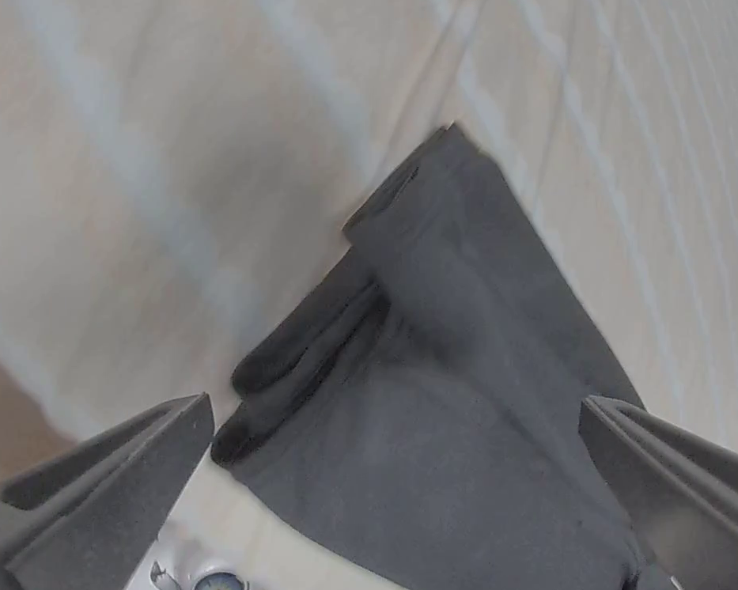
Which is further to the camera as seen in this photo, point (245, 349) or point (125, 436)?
point (245, 349)

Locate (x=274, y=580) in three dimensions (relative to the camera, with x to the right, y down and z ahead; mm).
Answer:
(-44, 136, 178)

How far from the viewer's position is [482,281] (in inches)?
7.23

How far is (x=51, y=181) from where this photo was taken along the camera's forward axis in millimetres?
109

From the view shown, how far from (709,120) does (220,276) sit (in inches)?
19.48

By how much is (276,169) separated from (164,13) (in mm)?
70

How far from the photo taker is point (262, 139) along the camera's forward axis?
0.449 feet

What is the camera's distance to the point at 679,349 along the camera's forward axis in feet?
1.06

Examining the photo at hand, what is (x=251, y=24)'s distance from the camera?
12.7 centimetres

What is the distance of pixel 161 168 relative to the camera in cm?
12.4

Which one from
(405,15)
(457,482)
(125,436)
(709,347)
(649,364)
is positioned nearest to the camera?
(125,436)

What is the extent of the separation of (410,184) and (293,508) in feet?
0.46

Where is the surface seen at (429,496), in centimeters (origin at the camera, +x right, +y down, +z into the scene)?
(2.8, 9.7, 19.1)

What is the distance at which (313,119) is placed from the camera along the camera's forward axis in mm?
144

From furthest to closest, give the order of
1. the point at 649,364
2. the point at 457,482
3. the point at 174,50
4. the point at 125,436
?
the point at 649,364 → the point at 457,482 → the point at 174,50 → the point at 125,436

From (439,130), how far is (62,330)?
166mm

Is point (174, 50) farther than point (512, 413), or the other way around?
point (512, 413)

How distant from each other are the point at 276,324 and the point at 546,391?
0.497 feet

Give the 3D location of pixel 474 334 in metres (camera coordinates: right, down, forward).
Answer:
(0.047, 0.018, 0.182)

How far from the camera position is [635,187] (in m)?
0.26

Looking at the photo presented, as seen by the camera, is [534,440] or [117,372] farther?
[534,440]

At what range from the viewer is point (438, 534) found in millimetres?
199

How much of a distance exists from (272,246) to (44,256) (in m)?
0.08
